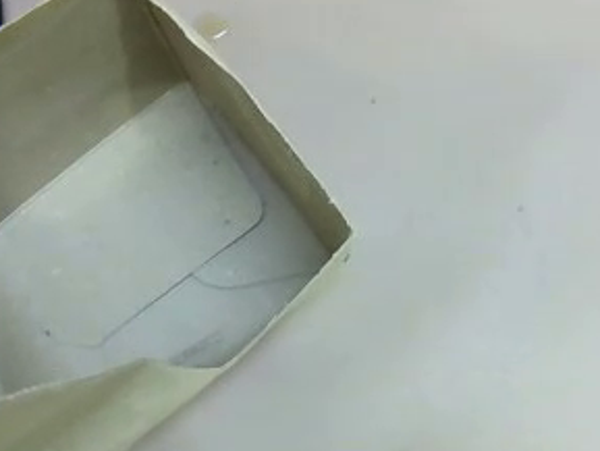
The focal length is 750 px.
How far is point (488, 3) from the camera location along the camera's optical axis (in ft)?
0.836

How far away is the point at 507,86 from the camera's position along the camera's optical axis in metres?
0.249

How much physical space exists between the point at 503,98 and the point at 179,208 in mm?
115

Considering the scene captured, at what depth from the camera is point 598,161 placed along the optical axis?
0.799 feet

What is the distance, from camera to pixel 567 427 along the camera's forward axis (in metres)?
0.229

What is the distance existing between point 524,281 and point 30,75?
162 mm

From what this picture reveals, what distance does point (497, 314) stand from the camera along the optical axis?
9.29 inches

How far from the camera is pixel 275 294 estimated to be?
24.0 centimetres

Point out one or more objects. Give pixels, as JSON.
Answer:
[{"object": "carrier", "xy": [100, 431]}]

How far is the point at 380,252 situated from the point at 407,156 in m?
0.033

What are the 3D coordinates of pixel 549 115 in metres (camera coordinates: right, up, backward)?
(0.085, 0.039, -0.247)

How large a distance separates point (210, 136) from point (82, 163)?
0.045 metres

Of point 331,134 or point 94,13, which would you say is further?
point 331,134

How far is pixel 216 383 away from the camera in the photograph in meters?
0.235

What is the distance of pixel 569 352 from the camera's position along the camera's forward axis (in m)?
0.233

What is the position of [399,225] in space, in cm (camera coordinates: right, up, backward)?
(3.2, 0.0, -24.2)
